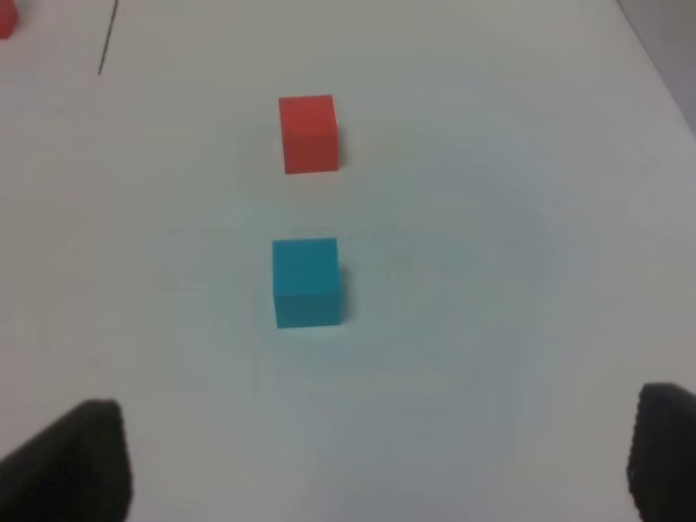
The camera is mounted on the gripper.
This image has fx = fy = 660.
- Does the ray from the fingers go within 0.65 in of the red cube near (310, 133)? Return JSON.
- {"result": false}
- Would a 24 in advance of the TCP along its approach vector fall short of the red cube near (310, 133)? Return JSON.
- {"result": false}
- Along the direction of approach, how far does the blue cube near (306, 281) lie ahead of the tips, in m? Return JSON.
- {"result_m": 0.264}
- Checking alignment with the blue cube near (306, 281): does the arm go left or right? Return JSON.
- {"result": "left"}
